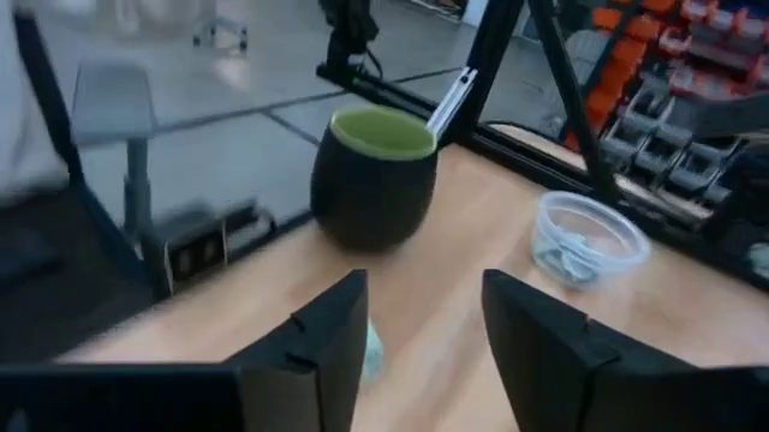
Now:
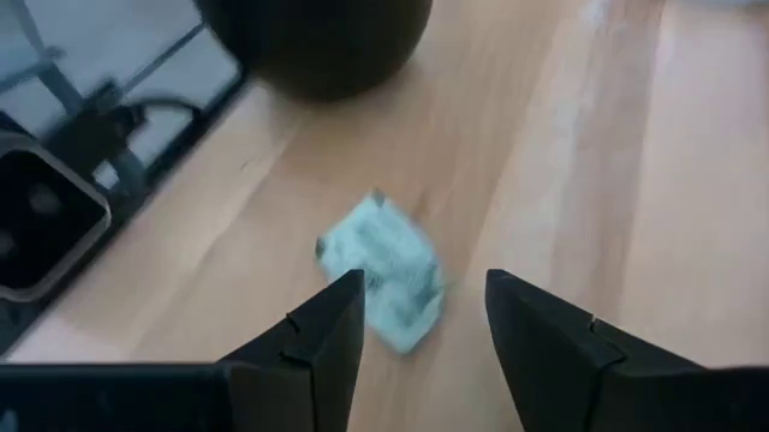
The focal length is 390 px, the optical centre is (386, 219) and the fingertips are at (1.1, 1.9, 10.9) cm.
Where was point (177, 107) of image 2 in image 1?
[266, 219]
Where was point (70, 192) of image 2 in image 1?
[219, 249]
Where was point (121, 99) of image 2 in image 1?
[254, 209]
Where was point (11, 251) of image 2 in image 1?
[187, 264]
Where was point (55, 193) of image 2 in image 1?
[214, 248]
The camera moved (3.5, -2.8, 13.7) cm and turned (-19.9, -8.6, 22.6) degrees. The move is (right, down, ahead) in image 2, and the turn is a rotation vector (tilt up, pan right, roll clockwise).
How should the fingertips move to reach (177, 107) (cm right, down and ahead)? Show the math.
In image 1: (266, 219)
Lens distortion: small
Corrected for the turn = (266, 219) rotated by (19.9, 8.6, -22.6) degrees = (306, 120)
Disparity in x = 306 - 177 = 129 px
Pixels from centre = 306 - 386 = -80 px
Depth = (focal length · move right - pixels from centre · move ahead) / disparity = (390 · 3.5 - (-80) · 13.7) / 129 = (1365 - (-1096)) / 129 = 2461 / 129 = 19.1 cm
Right of the camera ≈ -10.4 cm
Down from the camera ≈ -5.6 cm
Offset = (right, down, depth) - fingertips = (-10.4, -5.6, 19.1) - (1.1, 1.9, 10.9) = (-11.5, -7.5, 8.2) cm
Between the fingers? no
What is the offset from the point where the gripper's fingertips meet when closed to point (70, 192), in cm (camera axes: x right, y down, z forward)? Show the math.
In image 1: (219, 249)
Lens distortion: small
Corrected for the turn = (219, 249) rotated by (19.9, 8.6, -22.6) degrees = (280, 166)
Disparity in x = 280 - 70 = 210 px
Pixels from centre = 280 - 386 = -106 px
Depth = (focal length · move right - pixels from centre · move ahead) / disparity = (390 · 3.5 - (-106) · 13.7) / 210 = (1365 - (-1452.2)) / 210 = 2817.2 / 210 = 13.4 cm
Right of the camera = (x - centre x) · depth / focal length = (70 - 386) · 13.4 / 390 = -10.9 cm
Down from the camera = (y - centre y) · depth / focal length = (192 - 219) · 13.4 / 390 = -0.9 cm
Offset = (right, down, depth) - fingertips = (-10.9, -0.9, 13.4) - (1.1, 1.9, 10.9) = (-12.0, -2.8, 2.5) cm
Between the fingers? no
